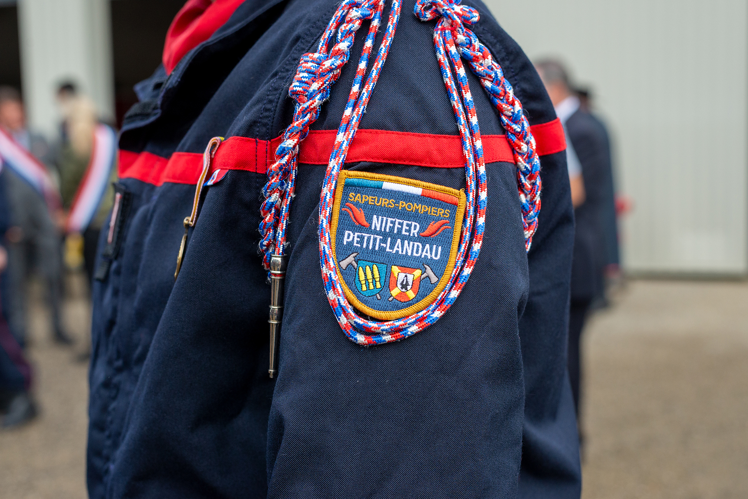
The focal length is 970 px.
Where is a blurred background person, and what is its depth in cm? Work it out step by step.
Location: (586, 205)
Opposite edges: (556, 62), (580, 433)
Size in pixels = √((580 - 556)² + (433 - 62)²) = 372 px
Physical size ≈ 159.4 cm
Depth = focal length · physical size / size in pixels = 970 · 159.4 / 372 = 415.6 cm
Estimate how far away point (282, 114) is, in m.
1.30
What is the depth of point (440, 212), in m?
1.21
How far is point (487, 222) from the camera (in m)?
1.22
